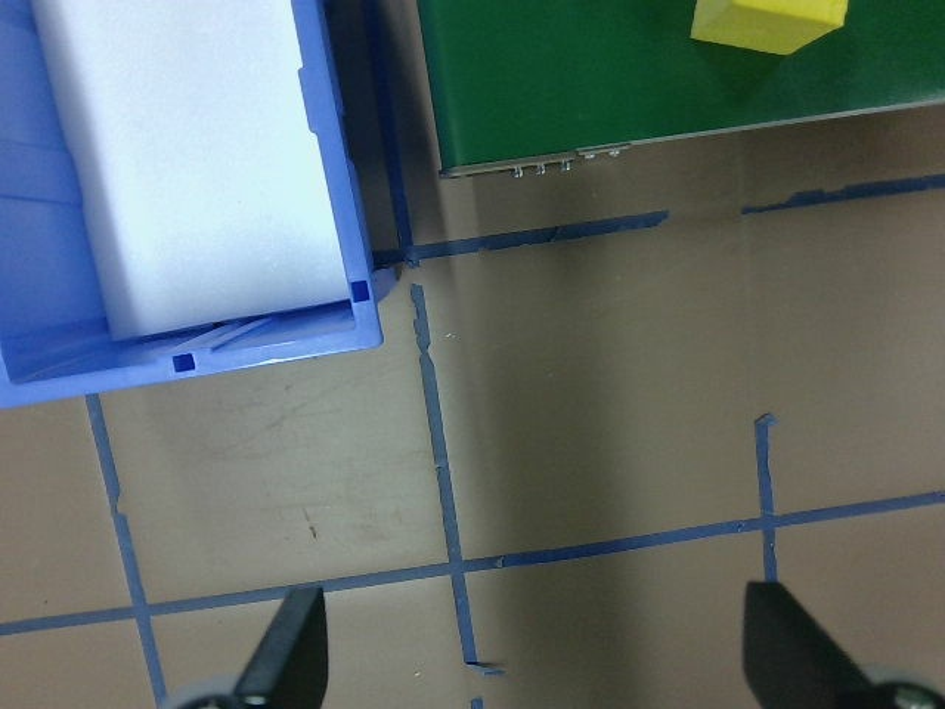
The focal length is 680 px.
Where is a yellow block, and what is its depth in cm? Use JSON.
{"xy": [762, 25], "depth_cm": 36.4}
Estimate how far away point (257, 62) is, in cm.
42.9
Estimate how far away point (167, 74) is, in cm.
42.9
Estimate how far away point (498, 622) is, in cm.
53.4
